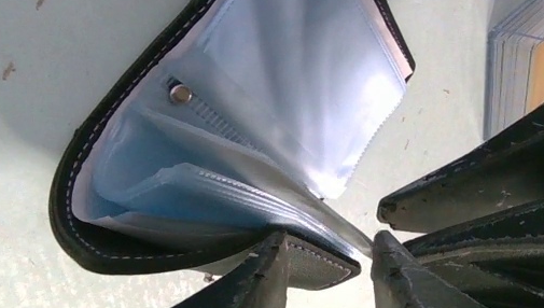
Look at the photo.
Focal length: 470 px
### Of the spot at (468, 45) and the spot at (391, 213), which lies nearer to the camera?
The spot at (391, 213).

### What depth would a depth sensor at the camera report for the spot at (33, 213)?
13.5 cm.

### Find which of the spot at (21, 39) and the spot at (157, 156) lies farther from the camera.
The spot at (157, 156).

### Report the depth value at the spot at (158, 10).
13.5 cm.

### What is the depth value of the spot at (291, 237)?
13.8 cm.

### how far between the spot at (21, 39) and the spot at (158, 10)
3.5 cm.

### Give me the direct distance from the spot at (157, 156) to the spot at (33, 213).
3.6 cm.

